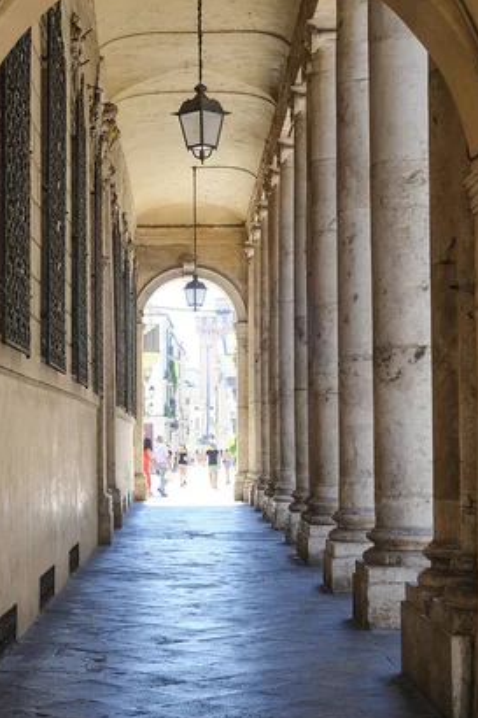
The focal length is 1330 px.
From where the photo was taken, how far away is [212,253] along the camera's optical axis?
31.7 metres

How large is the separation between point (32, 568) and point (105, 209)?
9.46m

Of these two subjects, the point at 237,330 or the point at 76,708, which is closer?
the point at 76,708

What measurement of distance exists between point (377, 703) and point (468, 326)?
1.87 metres

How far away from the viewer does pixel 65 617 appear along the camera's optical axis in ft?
31.6

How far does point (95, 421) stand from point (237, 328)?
16929 mm

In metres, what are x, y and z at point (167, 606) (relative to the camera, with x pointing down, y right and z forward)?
(1.87, -0.54, 10.13)

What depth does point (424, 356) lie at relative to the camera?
890cm

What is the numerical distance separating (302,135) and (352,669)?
33.0 ft

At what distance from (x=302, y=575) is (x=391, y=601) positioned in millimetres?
3685

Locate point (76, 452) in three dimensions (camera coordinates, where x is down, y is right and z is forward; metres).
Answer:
(0.90, -1.57, 12.91)

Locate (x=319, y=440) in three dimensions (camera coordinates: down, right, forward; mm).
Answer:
(810, 802, 13291)

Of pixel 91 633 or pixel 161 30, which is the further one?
pixel 161 30

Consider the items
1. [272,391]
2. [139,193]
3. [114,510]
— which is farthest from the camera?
[139,193]

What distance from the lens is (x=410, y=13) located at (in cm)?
668

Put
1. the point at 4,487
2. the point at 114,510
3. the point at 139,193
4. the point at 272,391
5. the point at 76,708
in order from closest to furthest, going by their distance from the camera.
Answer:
the point at 76,708
the point at 4,487
the point at 114,510
the point at 272,391
the point at 139,193

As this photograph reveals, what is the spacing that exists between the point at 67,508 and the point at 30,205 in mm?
3635

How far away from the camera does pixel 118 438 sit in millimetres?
20737

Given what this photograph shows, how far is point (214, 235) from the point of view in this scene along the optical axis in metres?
31.7

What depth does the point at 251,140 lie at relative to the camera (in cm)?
2365

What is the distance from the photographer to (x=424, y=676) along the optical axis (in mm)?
6520

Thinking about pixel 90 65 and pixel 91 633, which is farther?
pixel 90 65

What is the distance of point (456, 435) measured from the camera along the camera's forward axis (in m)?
6.94
